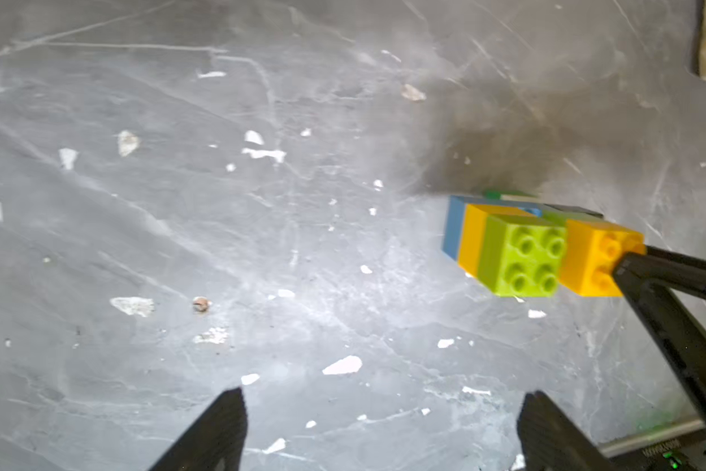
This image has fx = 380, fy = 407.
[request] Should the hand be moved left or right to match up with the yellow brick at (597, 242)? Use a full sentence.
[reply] Relative to the gripper, the yellow brick at (597, 242) is on the right.
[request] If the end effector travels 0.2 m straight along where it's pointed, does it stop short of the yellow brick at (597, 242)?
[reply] No.
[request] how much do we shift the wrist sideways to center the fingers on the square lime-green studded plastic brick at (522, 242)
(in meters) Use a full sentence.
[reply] I need to move sideways to line up with the square lime-green studded plastic brick at (522, 242), and the move is 0.070 m to the right.
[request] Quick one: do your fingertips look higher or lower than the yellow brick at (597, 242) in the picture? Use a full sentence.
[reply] In the picture, the fingertips appear lower than the yellow brick at (597, 242).
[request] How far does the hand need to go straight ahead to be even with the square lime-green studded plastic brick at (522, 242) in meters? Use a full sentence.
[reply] The gripper's remaining advance to be level with the square lime-green studded plastic brick at (522, 242) is 0.091 m.
